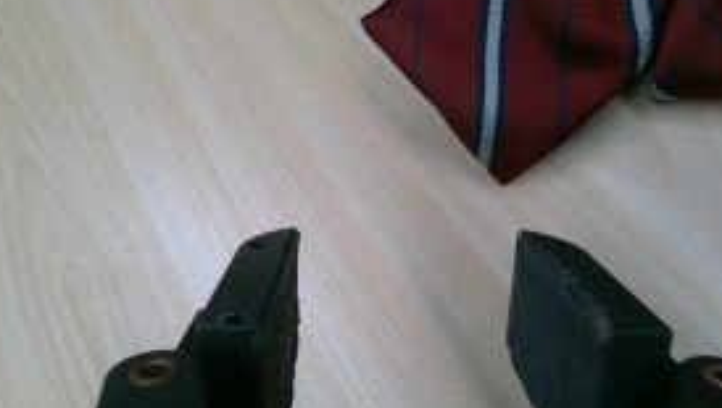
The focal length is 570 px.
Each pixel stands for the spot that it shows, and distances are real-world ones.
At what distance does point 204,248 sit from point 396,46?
0.088 m

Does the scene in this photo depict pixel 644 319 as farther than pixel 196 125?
No

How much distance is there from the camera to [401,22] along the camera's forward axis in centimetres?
15.5

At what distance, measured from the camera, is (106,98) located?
21.4 centimetres

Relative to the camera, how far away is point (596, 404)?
0.233 feet

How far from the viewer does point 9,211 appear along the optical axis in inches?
8.27

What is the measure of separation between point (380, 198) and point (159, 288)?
7.8 cm

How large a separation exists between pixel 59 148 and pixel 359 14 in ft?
0.399

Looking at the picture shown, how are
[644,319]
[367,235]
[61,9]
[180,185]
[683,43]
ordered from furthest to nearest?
[61,9]
[180,185]
[367,235]
[683,43]
[644,319]

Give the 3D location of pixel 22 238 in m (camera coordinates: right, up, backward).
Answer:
(-0.124, -0.012, -0.205)

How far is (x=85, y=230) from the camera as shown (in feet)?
0.652

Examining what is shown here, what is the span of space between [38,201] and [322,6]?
4.94 inches

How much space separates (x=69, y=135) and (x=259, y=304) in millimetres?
173

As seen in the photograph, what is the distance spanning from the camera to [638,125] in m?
0.161

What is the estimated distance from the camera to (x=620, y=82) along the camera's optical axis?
15.0 centimetres

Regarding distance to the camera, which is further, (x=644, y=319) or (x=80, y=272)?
(x=80, y=272)

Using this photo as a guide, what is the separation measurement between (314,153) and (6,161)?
0.126 metres

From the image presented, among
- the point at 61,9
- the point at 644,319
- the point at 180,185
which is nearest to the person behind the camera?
the point at 644,319

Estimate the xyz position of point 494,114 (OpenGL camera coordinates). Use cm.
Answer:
(3.5, 2.4, -15.3)

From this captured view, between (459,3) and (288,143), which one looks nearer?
(459,3)

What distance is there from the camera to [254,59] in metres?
0.201

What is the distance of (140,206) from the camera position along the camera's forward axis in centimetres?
19.5

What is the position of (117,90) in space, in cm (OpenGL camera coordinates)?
(-9.1, 4.2, -21.4)
